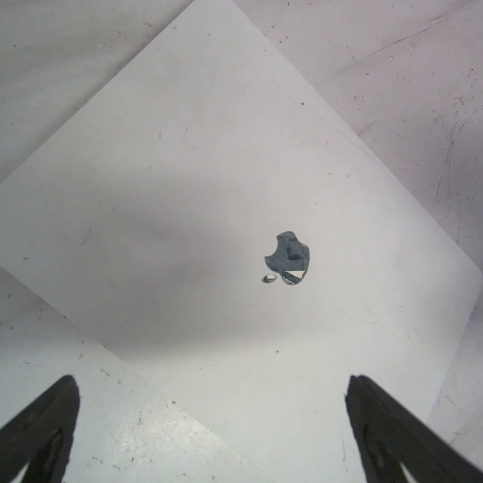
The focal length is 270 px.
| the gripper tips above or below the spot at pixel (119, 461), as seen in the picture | above |
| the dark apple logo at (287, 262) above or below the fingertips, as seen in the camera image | above |
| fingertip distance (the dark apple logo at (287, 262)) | 10.1cm |
